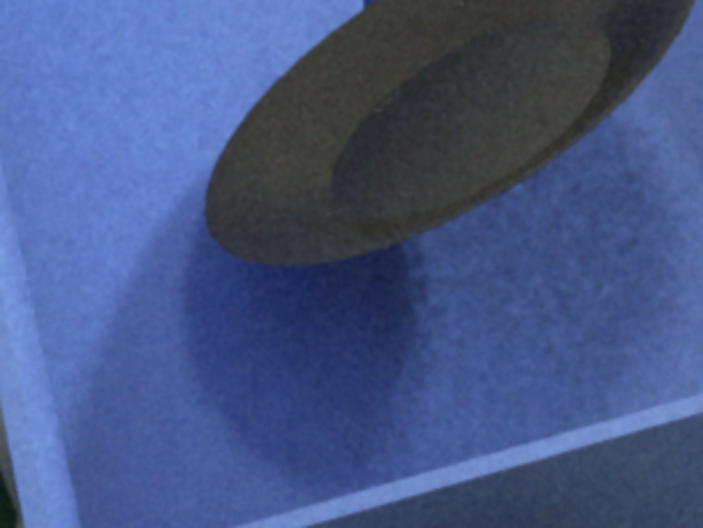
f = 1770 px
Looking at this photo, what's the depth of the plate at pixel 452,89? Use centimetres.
approx. 69.7 cm
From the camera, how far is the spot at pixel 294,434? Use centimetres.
approx. 64.8 cm
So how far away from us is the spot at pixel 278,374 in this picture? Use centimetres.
approx. 66.8 cm
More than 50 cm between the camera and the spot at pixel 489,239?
yes
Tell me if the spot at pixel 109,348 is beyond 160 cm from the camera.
no
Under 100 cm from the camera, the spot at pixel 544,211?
yes
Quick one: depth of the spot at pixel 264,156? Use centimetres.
approx. 71.2 cm
